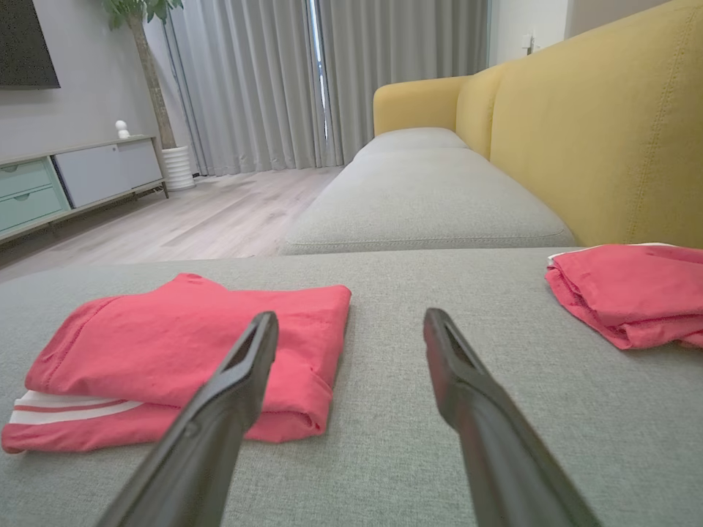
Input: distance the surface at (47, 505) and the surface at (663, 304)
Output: 0.418 metres
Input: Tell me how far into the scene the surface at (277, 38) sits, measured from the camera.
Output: 3.439 metres
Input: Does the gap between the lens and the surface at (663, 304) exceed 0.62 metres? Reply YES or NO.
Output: NO
